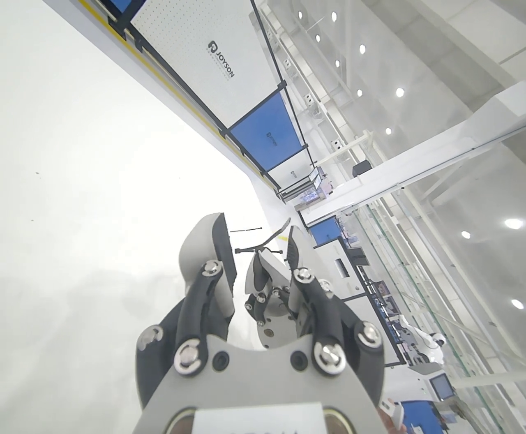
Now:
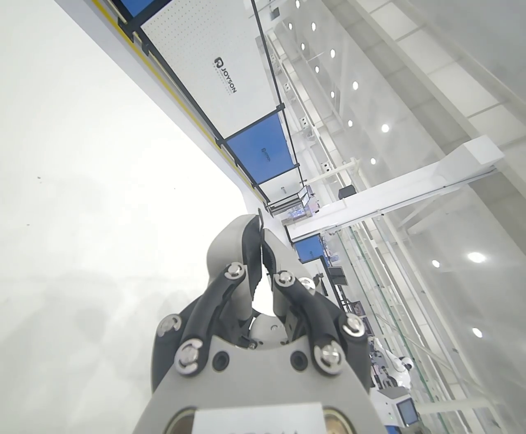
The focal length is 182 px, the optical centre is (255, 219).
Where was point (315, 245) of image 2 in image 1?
[331, 227]
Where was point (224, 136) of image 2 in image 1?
[227, 126]
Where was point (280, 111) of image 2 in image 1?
[282, 90]
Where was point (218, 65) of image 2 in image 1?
[213, 49]
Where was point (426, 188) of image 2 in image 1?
[451, 154]
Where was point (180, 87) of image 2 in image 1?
[177, 80]
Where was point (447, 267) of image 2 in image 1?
[479, 237]
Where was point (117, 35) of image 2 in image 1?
[108, 35]
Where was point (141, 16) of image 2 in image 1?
[129, 10]
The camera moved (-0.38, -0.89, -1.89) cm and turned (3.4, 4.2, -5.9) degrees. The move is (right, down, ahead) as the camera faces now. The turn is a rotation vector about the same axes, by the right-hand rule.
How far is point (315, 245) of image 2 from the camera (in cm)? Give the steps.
Same point in image 1: (331, 227)
Lens distortion: small
Without the rotation = (331, 227) rotated by (-3.4, -4.2, 5.9) degrees = (314, 244)
Disparity in x = 314 − 315 = -1 px, too small to triangulate
Estimated depth ≈ 354.3 cm
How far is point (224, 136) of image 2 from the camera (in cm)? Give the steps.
Same point in image 1: (227, 126)
Lens distortion: small
Without the rotation = (227, 126) rotated by (-3.4, -4.2, 5.9) degrees = (223, 135)
Disparity in x = 223 − 224 = -1 px, too small to triangulate
Estimated depth ≈ 217.5 cm
